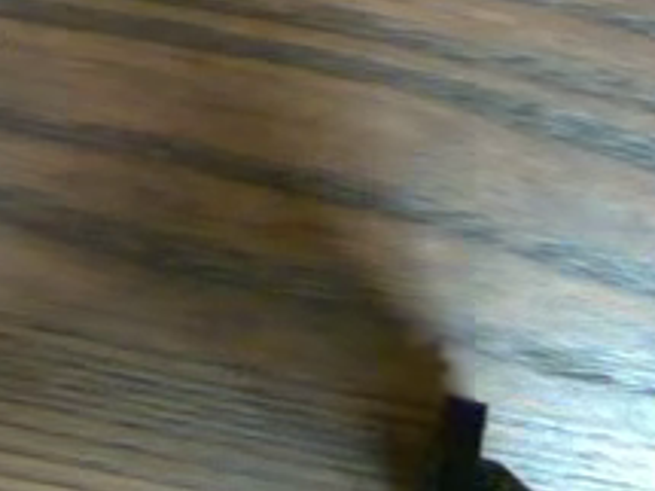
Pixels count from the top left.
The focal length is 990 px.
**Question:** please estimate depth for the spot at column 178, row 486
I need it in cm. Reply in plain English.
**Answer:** Relative to the camera, the spot at column 178, row 486 sits at a depth of 10.2 cm.

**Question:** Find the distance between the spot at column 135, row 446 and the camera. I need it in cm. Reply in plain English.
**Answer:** The spot at column 135, row 446 lies at roughly 9.9 cm from the camera.

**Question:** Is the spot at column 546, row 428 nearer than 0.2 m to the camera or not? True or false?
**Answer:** True

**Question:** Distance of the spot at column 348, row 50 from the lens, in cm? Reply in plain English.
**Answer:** Seen from the camera, the spot at column 348, row 50 lies at a depth of 8.7 cm.

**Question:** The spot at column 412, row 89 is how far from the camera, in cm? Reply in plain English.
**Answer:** Along the camera's viewing axis, the spot at column 412, row 89 is 9.0 cm out.

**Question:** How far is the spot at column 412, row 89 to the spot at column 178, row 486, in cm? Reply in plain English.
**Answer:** The Euclidean distance from the spot at column 412, row 89 to the spot at column 178, row 486 measures 4.6 cm.

